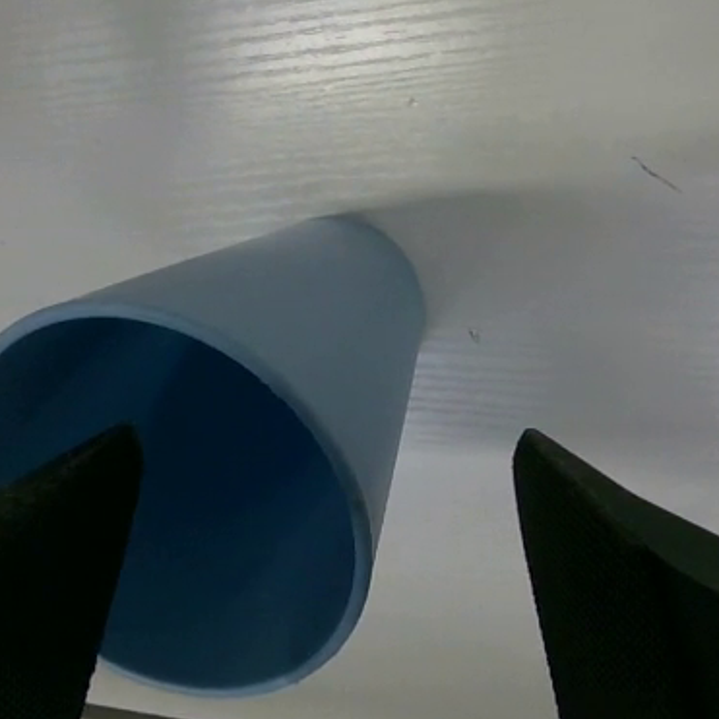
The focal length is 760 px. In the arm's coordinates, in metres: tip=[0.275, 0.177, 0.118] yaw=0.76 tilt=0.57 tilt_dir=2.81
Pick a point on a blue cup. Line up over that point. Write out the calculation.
Blue cup: pixel (256, 361)
Where the gripper would land: (401, 336)
Gap right in the picture ≈ -0.005 m
Gap up in the picture ≈ 0.025 m, after correcting for the viewing angle (in raw pixels, the point is below the landing spot)
Picture right, in the arm's axes = (cos(yaw), sin(yaw)) = (cos(0.76), sin(0.76)) = (0.725, 0.689)
Picture up, in the arm's axes = (-sin(yaw), cos(yaw)) = (-0.689, 0.725)
Move = gap right * picture right + gap up * picture up = -0.005 * (0.725, 0.689) + 0.025 * (-0.689, 0.725) = (-0.021, 0.015) m
Goal = tip + move = (0.275, 0.177) + (-0.021, 0.015) = (0.254, 0.192) m
Distance to move = sqrt((-0.021)^2 + 0.015^2) = 0.026 m
Lined up before the move (within 0.02 m)? 0.026 >= 0.02, so no
